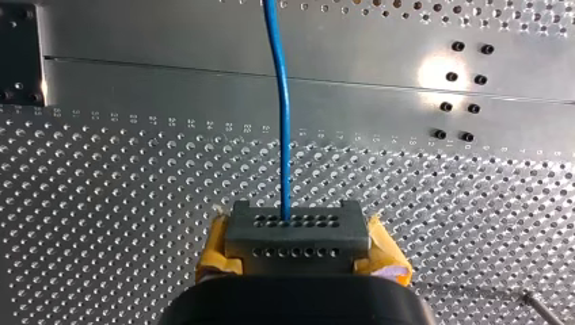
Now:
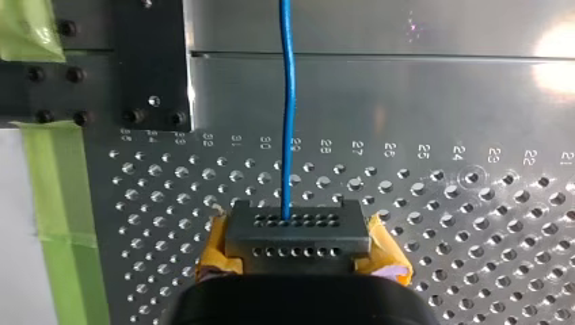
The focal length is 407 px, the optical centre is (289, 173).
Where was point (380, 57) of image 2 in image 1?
[161, 67]
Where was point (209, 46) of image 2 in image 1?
[61, 53]
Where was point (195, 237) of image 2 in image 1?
[49, 179]
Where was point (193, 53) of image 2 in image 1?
[46, 57]
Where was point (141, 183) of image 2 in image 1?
[10, 141]
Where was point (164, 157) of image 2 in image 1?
[26, 124]
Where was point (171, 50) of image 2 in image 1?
[31, 54]
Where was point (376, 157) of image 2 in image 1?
[164, 126]
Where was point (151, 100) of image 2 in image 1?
[16, 85]
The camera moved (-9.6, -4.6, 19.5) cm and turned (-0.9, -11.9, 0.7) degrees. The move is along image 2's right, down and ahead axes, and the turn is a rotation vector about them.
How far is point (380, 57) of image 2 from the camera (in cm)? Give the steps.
In image 1: (161, 67)
Lens distortion: small
Without the rotation = (161, 67) rotated by (0.9, 11.9, -0.7) degrees = (248, 66)
Shift in x = 248 − 380 = -132 px
Pixels from centre = 248 − 289 = -41 px
Depth = (focal length × move right − pixels from centre × move ahead) / shift = (407 × (-9.6) − (-41) × 19.5) / (-132) = (-3907.2 − (-799.5)) / (-132) = -3107.7 / (-132) = 23.5 cm
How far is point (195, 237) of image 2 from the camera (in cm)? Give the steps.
In image 1: (49, 179)
Lens distortion: small
Without the rotation = (49, 179) rotated by (0.9, 11.9, -0.7) degrees = (152, 175)
Shift in y = 175 − 237 = -62 px
Pixels from centre = 175 − 173 = 2 px
Depth = (focal length × move down − pixels from centre × move ahead) / shift = (407 × (-4.6) − 2 × 19.5) / (-62) = (-1872.2 − 39) / (-62) = -1911.2 / (-62) = 30.8 cm
